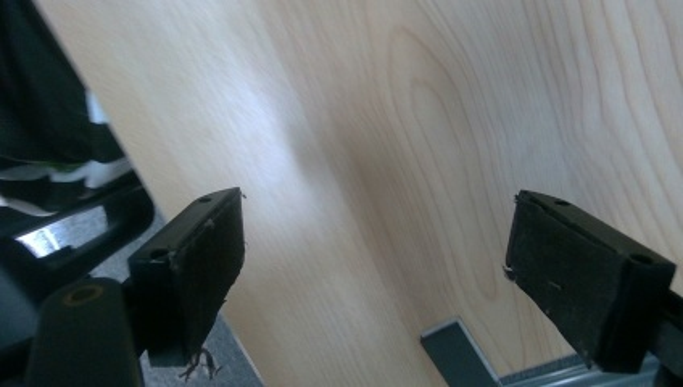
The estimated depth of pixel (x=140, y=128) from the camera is 14.9 cm.
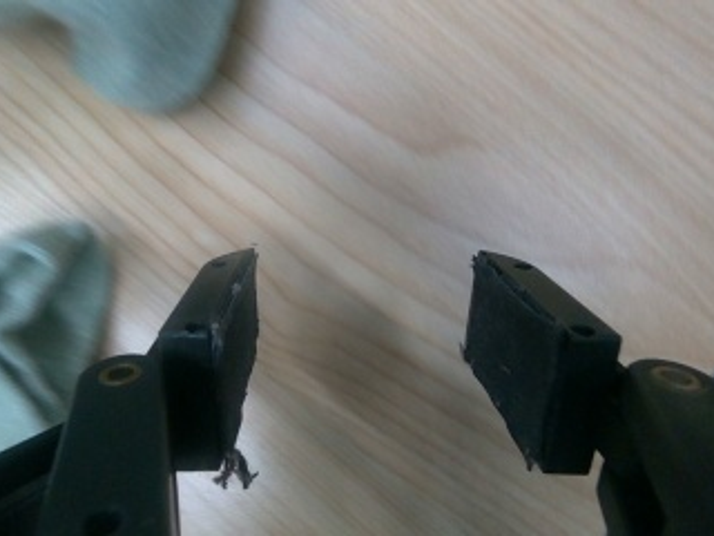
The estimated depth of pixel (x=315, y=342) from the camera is 12.9 cm.
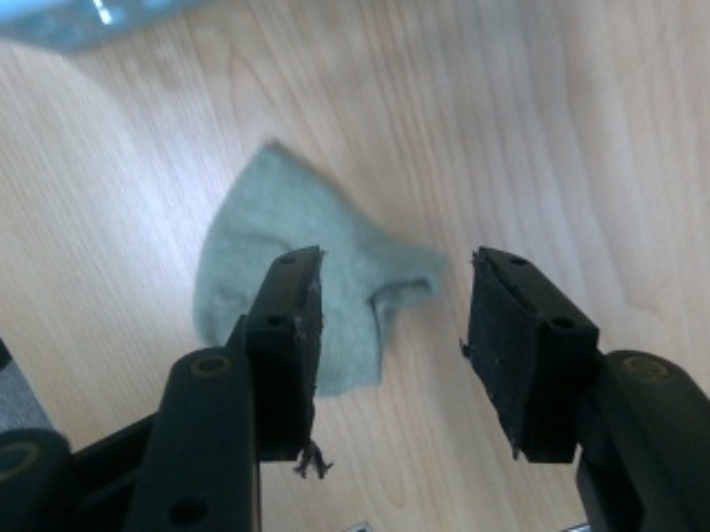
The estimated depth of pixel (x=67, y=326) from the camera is 18.7 cm.
